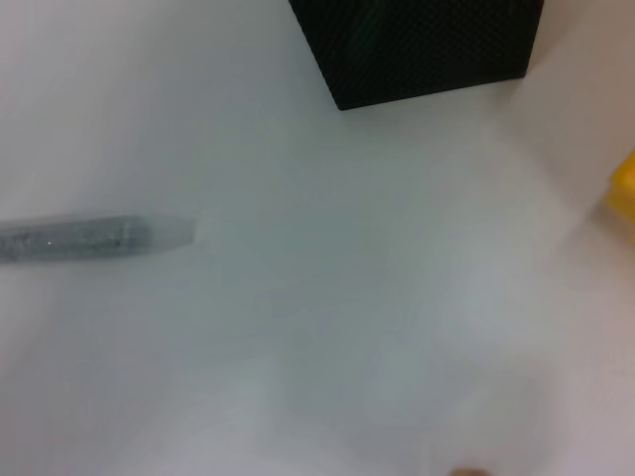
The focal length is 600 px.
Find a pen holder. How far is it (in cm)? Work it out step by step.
Pixel: (428, 45)
Endpoints: (314, 55), (530, 55)
Span in pixels = 530 - 314 = 216 px
Real span: about 7.5 cm
Distance = focal length * real span / span in pixels = 600 * 7.5 / 216 = 20.8 cm
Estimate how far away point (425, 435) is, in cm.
20.8
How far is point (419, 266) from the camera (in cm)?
22.0
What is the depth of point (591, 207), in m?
0.213
